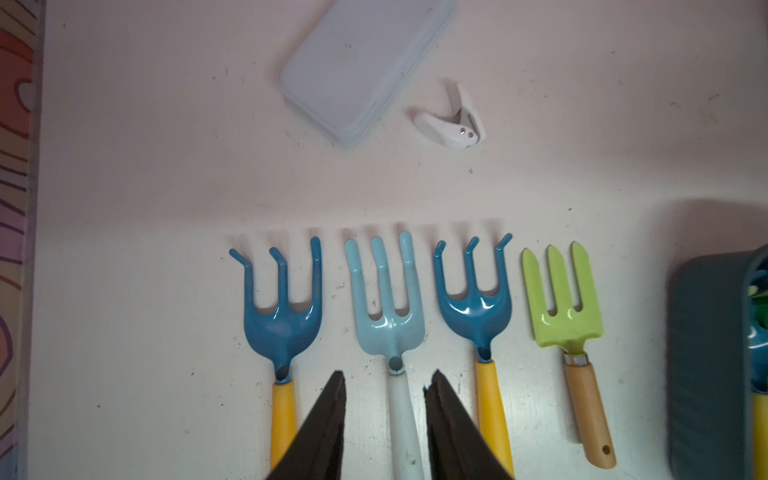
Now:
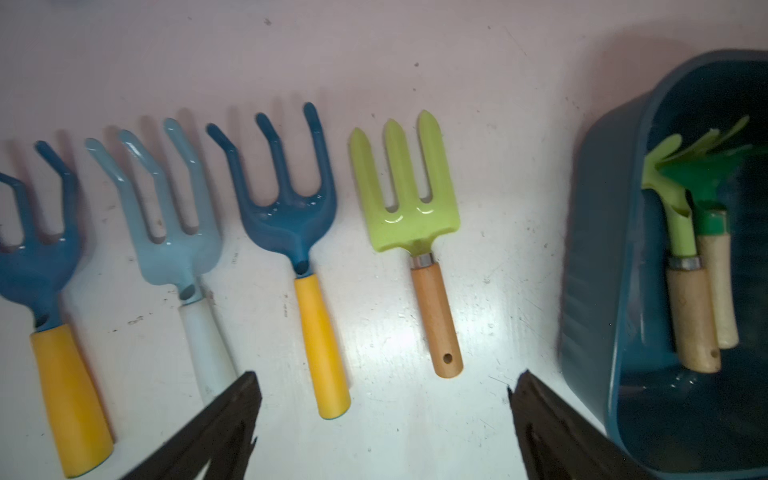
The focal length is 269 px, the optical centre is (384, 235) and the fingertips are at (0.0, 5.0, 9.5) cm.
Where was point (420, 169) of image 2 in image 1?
[572, 284]
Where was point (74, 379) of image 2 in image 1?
[293, 429]
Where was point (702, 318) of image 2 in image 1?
out of view
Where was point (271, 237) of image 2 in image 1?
[460, 325]
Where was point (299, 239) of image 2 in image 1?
[479, 328]
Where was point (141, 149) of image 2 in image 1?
[375, 248]
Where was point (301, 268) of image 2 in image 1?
[485, 355]
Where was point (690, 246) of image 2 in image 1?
out of view
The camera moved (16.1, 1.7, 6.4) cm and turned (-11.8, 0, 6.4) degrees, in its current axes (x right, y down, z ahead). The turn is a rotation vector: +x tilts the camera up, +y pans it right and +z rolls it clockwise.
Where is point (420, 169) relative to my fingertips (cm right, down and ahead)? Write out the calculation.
In image 1: (572, 284)
Lens distortion: small
Corrected for the turn = (572, 284) rotated by (11.8, 0, -6.4) degrees = (572, 207)
Shift in x = 572 - 420 = 152 px
Pixels from centre = 572 - 384 = 188 px
Depth = (focal length * move right - pixels from centre * move ahead) / shift = (269 * 16.1 - 188 * 6.4) / 152 = (4330.9 - 1203.2) / 152 = 3127.7 / 152 = 20.6 cm
Right of the camera ≈ 2.7 cm
Down from the camera ≈ -4.7 cm
Offset = (right, down, depth) - fingertips = (2.7, -4.7, 20.6) - (0.0, 5.0, 9.5) = (2.7, -9.7, 11.1) cm
Would closing now pinch that exact spot? no
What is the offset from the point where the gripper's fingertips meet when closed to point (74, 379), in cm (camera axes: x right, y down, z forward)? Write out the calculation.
In image 1: (293, 429)
Lens distortion: small
Corrected for the turn = (293, 429) rotated by (11.8, 0, -6.4) degrees = (320, 362)
Shift in x = 320 - 74 = 246 px
Pixels from centre = 320 - 384 = -64 px
Depth = (focal length * move right - pixels from centre * move ahead) / shift = (269 * 16.1 - (-64) * 6.4) / 246 = (4330.9 - (-409.6)) / 246 = 4740.5 / 246 = 19.3 cm
Right of the camera ≈ -22.4 cm
Down from the camera ≈ 9.6 cm
Offset = (right, down, depth) - fingertips = (-22.4, 9.6, 19.3) - (0.0, 5.0, 9.5) = (-22.4, 4.6, 9.8) cm
Would closing now pinch that exact spot? no
